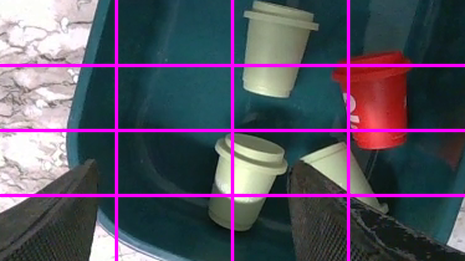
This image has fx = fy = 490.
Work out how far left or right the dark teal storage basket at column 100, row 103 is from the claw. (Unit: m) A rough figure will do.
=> left by 0.04 m
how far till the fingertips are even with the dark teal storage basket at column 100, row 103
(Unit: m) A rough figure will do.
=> 0.07 m
